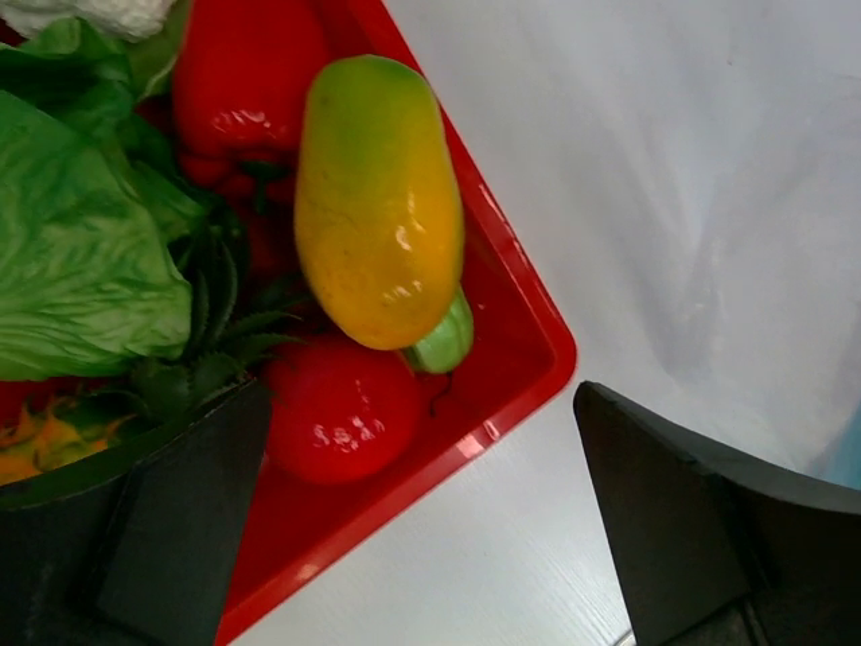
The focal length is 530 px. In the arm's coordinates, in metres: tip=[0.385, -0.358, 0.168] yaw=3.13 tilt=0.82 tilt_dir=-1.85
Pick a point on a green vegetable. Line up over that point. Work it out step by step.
Green vegetable: at (447, 346)
Spot straight below the gripper: (374, 356)
Error right in the picture ≈ 0.041 m
Error up in the picture ≈ 0.001 m
Picture right, in the arm's axes = (cos(yaw), sin(yaw)) = (cos(3.13), sin(3.13)) = (-1.000, 0.012)
Picture up, in the arm's axes = (-sin(yaw), cos(yaw)) = (-0.012, -1.000)
Move = error right × picture right + error up × picture up = 0.041 × (-1.000, 0.012) + 0.001 × (-0.012, -1.000) = (-0.041, -0.001) m
Goal = tip + move = (0.385, -0.358) + (-0.041, -0.001) = (0.344, -0.359) m
Length of the move = √((-0.041)² + (-0.001)²) = 0.041 m
Lined up already (within 0.02 m)? 0.041 ≥ 0.02, so no
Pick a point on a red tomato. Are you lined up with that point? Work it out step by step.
Red tomato: at (347, 397)
Spot straight below the gripper: (374, 356)
Error right in the picture ≈ -0.013 m
Error up in the picture ≈ -0.016 m
Picture right, in the arm's axes = (cos(yaw), sin(yaw)) = (cos(3.13), sin(3.13)) = (-1.000, 0.012)
Picture up, in the arm's axes = (-sin(yaw), cos(yaw)) = (-0.012, -1.000)
Move = error right × picture right + error up × picture up = -0.013 × (-1.000, 0.012) + (-0.016) × (-0.012, -1.000) = (0.013, 0.016) m
Goal = tip + move = (0.385, -0.358) + (0.013, 0.016) = (0.398, -0.342) m
Length of the move = √(0.013² + 0.016²) = 0.021 m
Lined up (within 0.02 m)? 0.021 ≥ 0.02, so no
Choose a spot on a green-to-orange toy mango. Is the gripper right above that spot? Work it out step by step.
Green-to-orange toy mango: at (378, 218)
Spot straight below the gripper: (374, 356)
Error right in the picture ≈ -0.007 m
Error up in the picture ≈ 0.054 m
Picture right, in the arm's axes = (cos(yaw), sin(yaw)) = (cos(3.13), sin(3.13)) = (-1.000, 0.012)
Picture up, in the arm's axes = (-sin(yaw), cos(yaw)) = (-0.012, -1.000)
Move = error right × picture right + error up × picture up = -0.007 × (-1.000, 0.012) + 0.054 × (-0.012, -1.000) = (0.006, -0.054) m
Goal = tip + move = (0.385, -0.358) + (0.006, -0.054) = (0.391, -0.412) m
Length of the move = √(0.006² + (-0.054)²) = 0.054 m
Lined up (within 0.02 m)? 0.054 ≥ 0.02, so no
